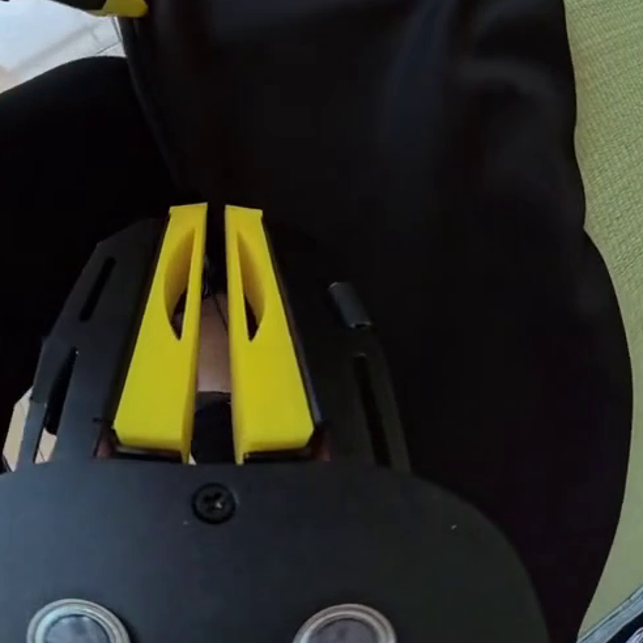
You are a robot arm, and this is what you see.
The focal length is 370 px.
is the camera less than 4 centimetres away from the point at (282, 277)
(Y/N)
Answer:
N
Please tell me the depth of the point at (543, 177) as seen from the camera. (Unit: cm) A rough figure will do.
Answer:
20
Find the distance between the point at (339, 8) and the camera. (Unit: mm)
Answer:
174
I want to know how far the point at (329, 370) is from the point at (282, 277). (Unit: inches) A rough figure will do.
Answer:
1
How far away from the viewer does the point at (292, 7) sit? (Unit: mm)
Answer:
170
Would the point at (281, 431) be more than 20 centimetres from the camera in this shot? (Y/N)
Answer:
N
